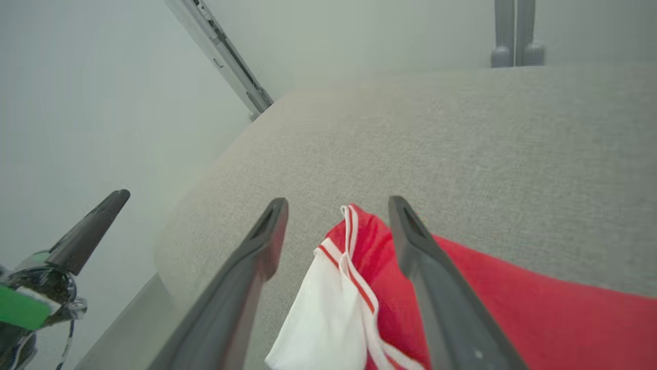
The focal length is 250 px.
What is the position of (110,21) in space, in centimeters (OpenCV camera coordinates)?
(-62.4, -46.8, 68.9)

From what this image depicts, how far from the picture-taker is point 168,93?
2.690 ft

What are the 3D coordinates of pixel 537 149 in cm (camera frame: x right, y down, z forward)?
(19.3, -3.1, 22.5)

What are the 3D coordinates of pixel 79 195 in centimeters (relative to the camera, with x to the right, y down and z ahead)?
(-72.2, 3.2, 70.6)

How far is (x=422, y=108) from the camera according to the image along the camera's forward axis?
0.338m

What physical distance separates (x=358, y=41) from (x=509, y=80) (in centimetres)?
57.7

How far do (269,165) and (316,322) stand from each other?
286 mm

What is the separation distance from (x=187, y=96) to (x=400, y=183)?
868mm

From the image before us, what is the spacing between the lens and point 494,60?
23.72 inches

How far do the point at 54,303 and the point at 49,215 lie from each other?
726mm

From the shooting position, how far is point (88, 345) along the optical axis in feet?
2.458

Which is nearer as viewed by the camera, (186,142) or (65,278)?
(65,278)

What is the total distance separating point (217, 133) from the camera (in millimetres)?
953

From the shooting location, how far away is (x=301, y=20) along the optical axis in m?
0.823

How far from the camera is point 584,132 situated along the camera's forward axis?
0.707 feet

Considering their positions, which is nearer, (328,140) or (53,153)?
(328,140)

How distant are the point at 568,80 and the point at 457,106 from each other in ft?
0.388

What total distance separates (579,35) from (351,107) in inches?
20.06

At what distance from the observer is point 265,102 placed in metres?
1.294

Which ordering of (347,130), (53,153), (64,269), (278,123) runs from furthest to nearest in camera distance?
(53,153) > (278,123) > (347,130) > (64,269)

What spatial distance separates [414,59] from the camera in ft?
2.365

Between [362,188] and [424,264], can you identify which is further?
[362,188]

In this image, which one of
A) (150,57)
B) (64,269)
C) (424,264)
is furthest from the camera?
(150,57)
